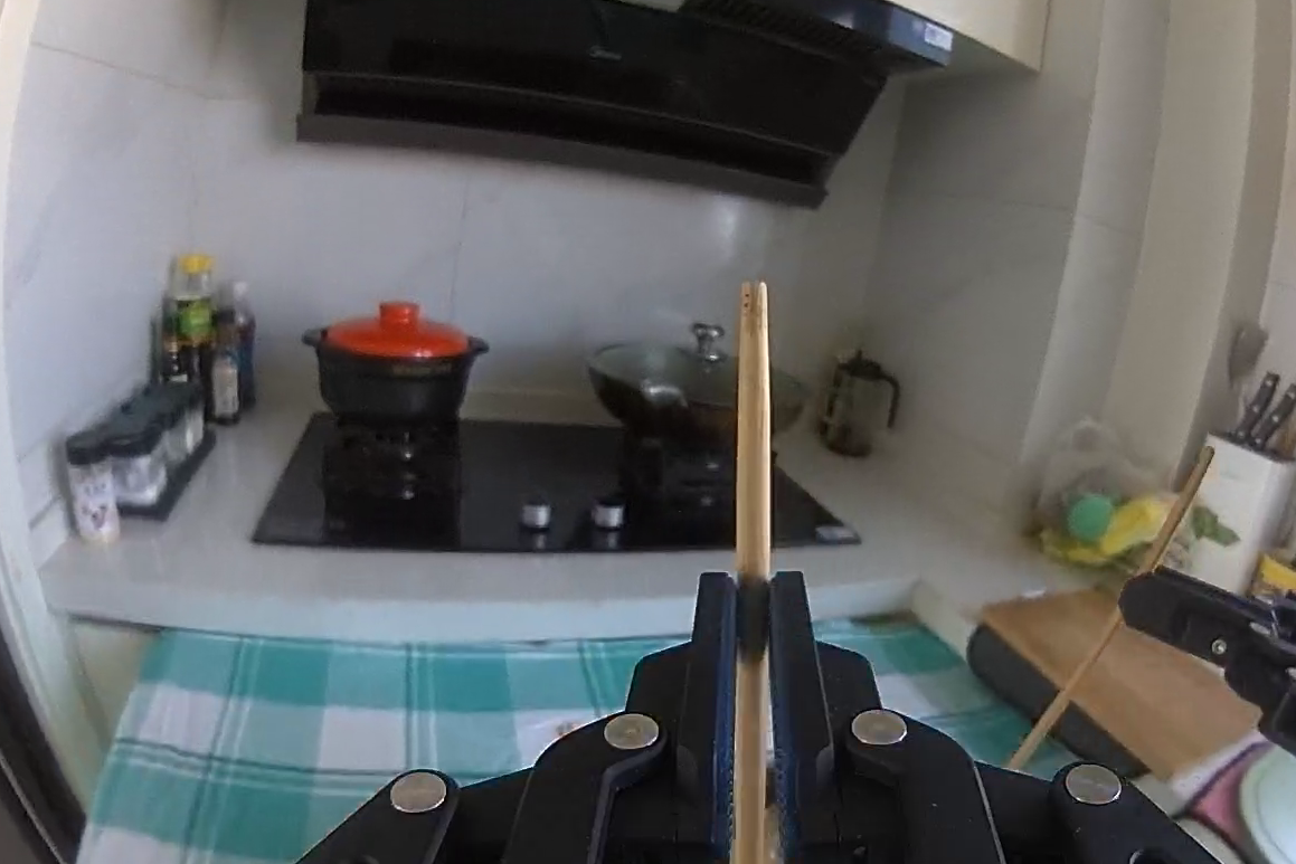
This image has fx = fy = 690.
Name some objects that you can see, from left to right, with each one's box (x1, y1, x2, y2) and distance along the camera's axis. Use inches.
1. black gas stove: [253, 412, 859, 553]; 33.1 in
2. black pot with red lid: [304, 301, 488, 426]; 29.0 in
3. wooden cutting board: [981, 589, 1258, 779]; 22.4 in

